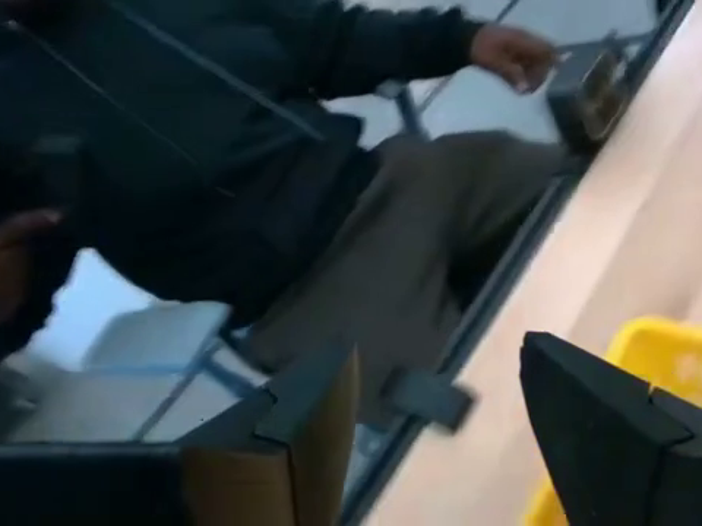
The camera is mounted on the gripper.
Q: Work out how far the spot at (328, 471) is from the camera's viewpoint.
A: 7.7 centimeters
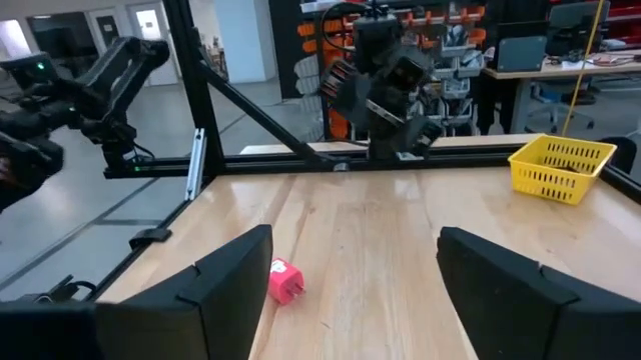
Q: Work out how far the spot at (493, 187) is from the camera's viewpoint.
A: 54.8 centimeters
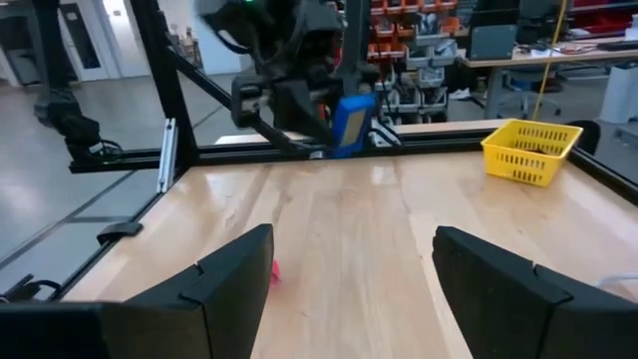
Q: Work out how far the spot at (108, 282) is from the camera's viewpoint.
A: 38.7 centimeters
